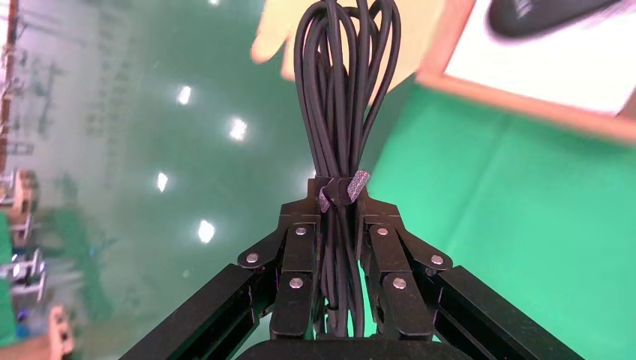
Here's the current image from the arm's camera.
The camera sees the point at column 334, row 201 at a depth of 0.144 meters.
